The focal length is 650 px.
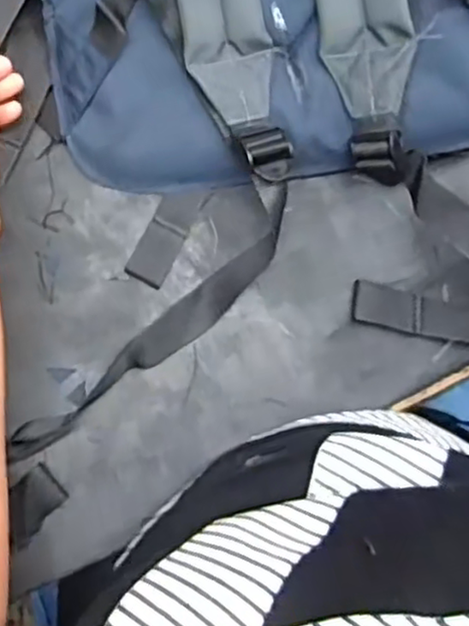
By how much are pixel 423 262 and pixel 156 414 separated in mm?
199

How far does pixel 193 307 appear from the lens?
0.425 meters

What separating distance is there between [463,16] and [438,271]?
0.534ft

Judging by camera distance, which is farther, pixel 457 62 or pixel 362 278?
pixel 362 278

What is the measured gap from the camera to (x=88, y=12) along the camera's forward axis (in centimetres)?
39.2

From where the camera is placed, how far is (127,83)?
40.4cm

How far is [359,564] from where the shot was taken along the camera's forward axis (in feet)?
0.833

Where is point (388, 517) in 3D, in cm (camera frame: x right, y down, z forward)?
(5.3, 7.0, 27.1)

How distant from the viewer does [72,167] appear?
0.421 metres

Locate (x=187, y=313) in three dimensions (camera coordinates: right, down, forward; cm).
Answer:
(-3.1, -0.2, 42.3)

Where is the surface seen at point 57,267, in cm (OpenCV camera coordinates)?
(-11.7, -2.9, 42.2)

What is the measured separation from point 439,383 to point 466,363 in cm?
2.1

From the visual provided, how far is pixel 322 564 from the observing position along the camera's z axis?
25.6cm

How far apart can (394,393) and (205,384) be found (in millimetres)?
118

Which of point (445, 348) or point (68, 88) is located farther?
point (445, 348)

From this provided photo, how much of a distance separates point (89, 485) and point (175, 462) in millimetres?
54

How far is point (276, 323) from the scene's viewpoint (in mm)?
440

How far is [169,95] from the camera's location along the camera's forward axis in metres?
0.410

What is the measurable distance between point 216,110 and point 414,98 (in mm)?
126

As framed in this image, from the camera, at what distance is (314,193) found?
0.440 metres
